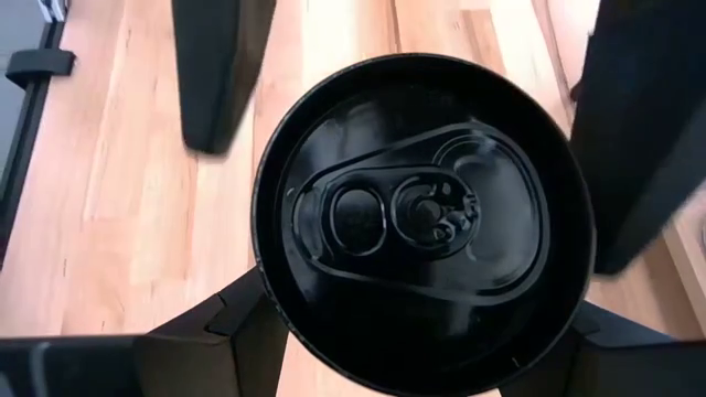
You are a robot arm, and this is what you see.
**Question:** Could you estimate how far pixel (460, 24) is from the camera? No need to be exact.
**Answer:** The camera is 0.35 m from pixel (460, 24).

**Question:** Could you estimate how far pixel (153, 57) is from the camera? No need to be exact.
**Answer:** The camera is 0.34 m from pixel (153, 57).

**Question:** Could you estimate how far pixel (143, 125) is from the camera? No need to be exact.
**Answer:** The camera is 0.32 m from pixel (143, 125).

